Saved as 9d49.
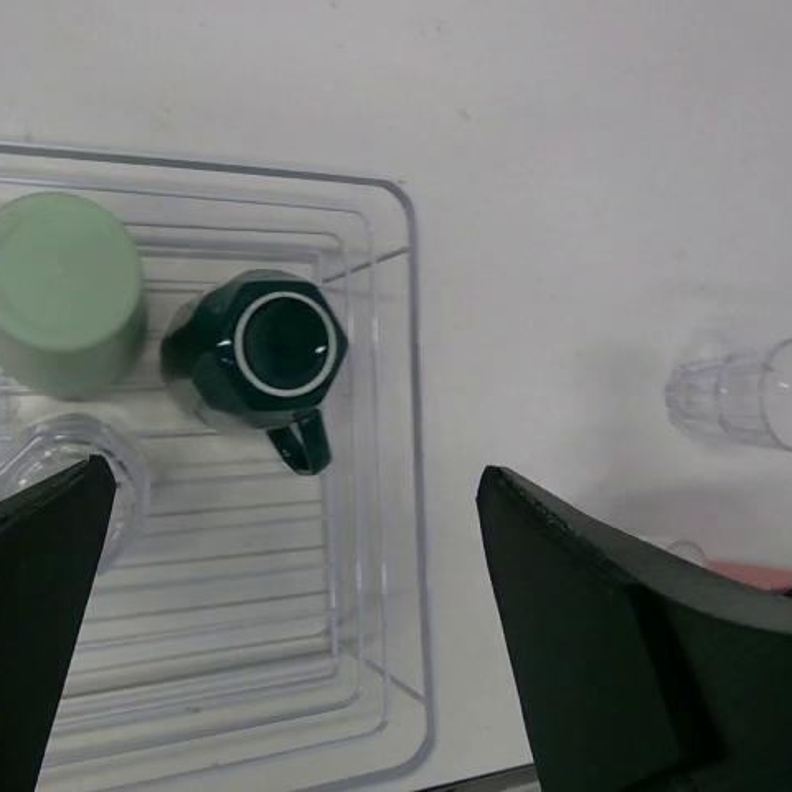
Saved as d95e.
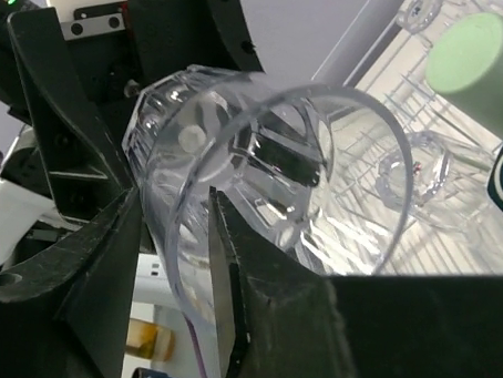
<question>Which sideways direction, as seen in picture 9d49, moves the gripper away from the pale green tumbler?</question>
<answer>Right.</answer>
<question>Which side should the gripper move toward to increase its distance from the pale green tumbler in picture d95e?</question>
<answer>Left.</answer>
